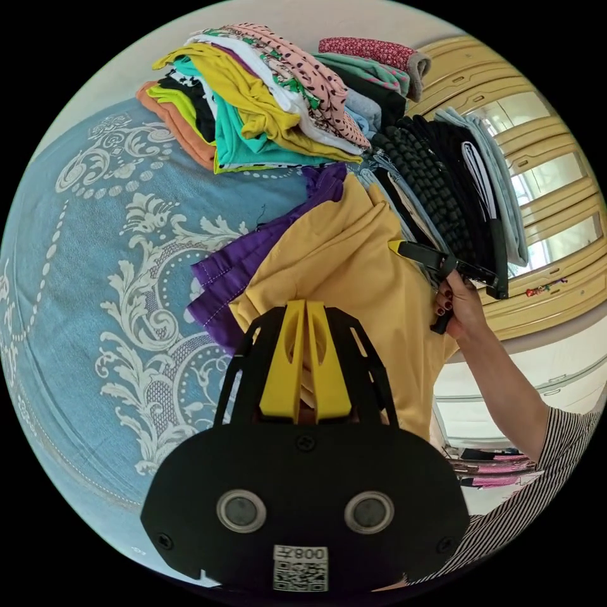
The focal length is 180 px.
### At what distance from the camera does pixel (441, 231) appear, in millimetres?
About 332 millimeters.

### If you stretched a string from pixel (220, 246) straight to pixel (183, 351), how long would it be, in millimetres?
About 121 millimeters.

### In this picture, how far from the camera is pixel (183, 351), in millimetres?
About 143 millimeters.

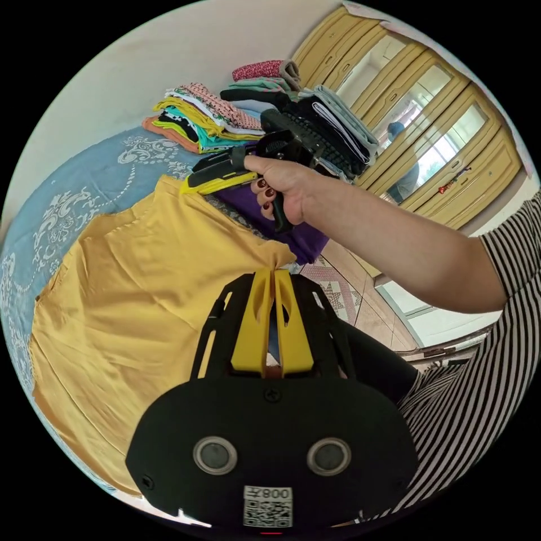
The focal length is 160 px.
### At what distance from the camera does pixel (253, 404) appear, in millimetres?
About 44 millimeters.

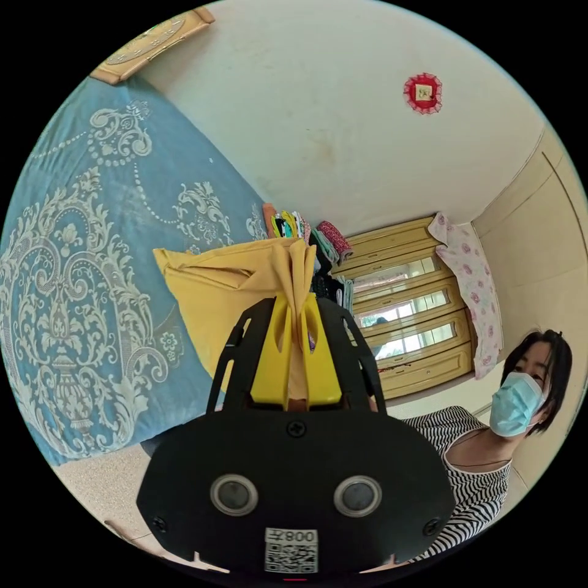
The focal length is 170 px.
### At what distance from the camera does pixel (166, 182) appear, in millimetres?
About 314 millimeters.

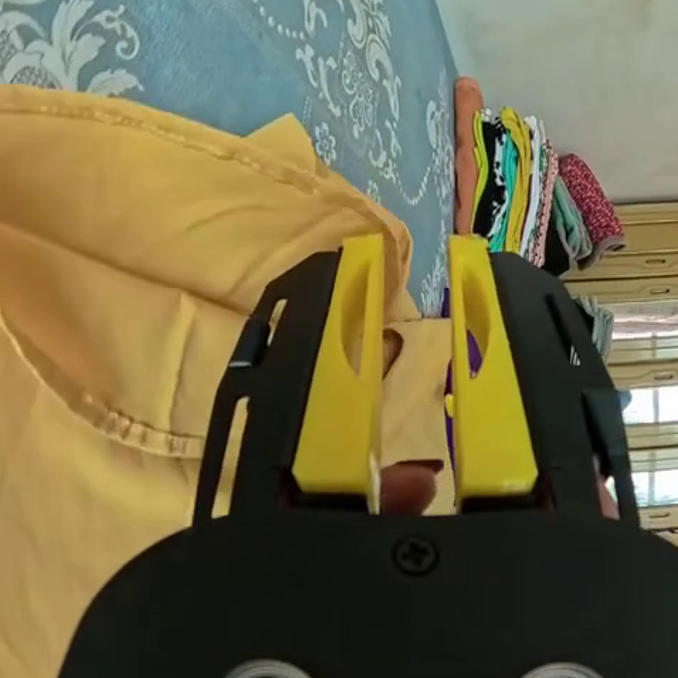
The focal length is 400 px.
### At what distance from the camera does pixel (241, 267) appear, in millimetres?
About 205 millimeters.

